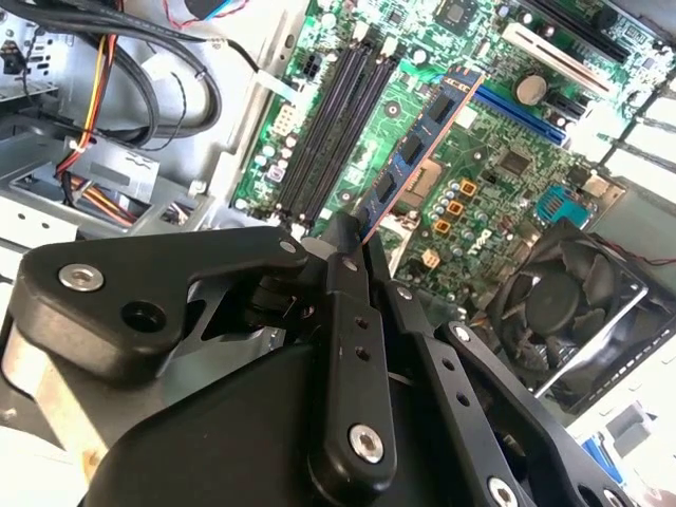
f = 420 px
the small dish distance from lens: small dish not found
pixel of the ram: (423, 143)
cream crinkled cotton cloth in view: N
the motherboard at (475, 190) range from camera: 13.2 inches
